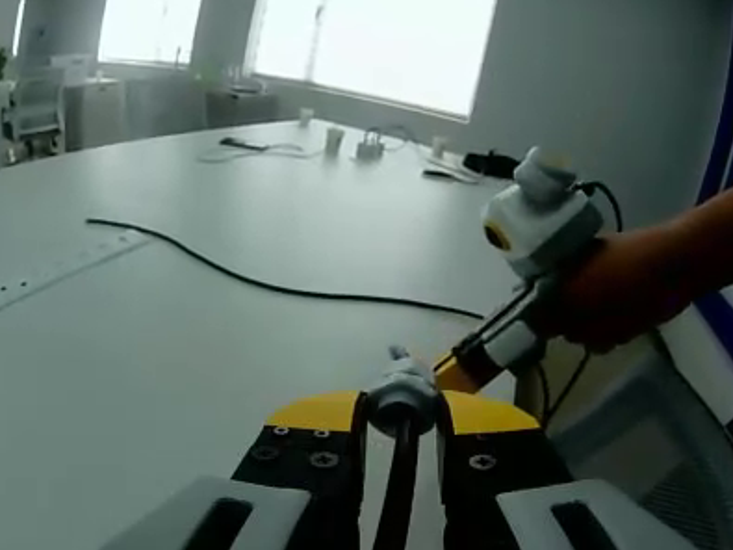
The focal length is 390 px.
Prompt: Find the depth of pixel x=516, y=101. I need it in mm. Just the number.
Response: 2033

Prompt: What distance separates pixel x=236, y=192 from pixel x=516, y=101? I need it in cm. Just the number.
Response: 186.7

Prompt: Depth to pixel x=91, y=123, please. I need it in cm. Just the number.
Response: 265.4

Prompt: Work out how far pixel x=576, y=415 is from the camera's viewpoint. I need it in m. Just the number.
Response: 0.301

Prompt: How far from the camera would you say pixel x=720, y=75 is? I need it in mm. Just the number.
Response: 1357

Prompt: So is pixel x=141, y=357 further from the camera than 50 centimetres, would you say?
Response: Nope.

